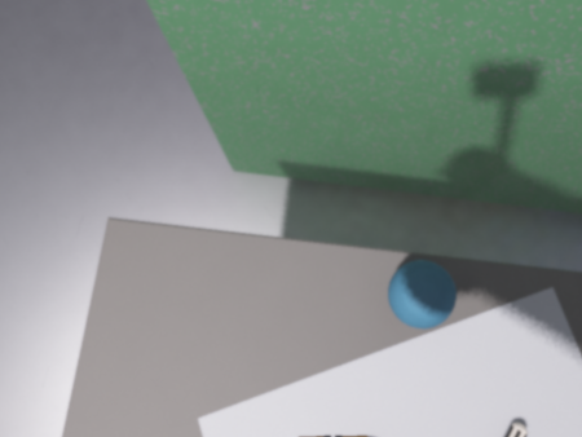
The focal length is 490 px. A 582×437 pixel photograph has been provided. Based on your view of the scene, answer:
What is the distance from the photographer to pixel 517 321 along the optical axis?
16.57 inches

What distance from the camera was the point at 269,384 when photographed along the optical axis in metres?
0.419

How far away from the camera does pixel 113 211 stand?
1.099 metres

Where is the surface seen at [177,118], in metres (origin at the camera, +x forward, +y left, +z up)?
(1.135, 0.256, 0.230)

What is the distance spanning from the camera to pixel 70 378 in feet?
3.411

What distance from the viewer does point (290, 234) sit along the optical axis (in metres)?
1.080

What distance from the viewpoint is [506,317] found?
1.384 feet

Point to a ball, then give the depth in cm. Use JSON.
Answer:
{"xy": [422, 294], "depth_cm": 37.3}

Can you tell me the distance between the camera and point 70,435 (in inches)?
16.40

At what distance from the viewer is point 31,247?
109.0 cm

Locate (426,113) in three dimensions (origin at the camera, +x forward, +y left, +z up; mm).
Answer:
(657, -189, 147)
